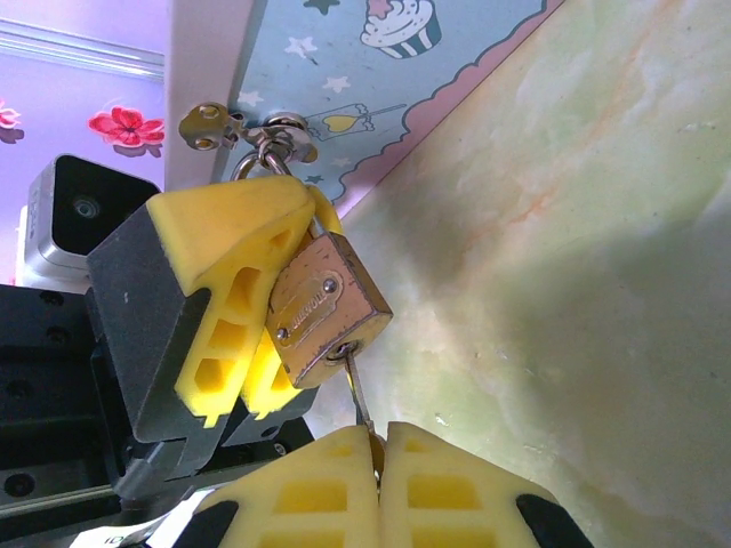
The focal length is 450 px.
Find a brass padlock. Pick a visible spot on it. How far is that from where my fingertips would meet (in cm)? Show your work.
Where the fingertips would meet: pixel (377, 449), depth ≈ 9.3 cm
Brass padlock: pixel (328, 308), depth ≈ 10.2 cm
Ahead = object depth - fingertip depth = 10.2 - 9.3 = 0.9 cm
Right of the fingertips ≈ -1.1 cm
Down from the fingertips ≈ -2.9 cm
Straight-line distance = √(ahead² + right² + down²) = √(0.9² + (-1.1)² + (-2.9)²) = 3.2 cm
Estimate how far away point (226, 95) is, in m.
0.117
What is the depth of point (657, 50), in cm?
7.3
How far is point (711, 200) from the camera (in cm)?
6.5
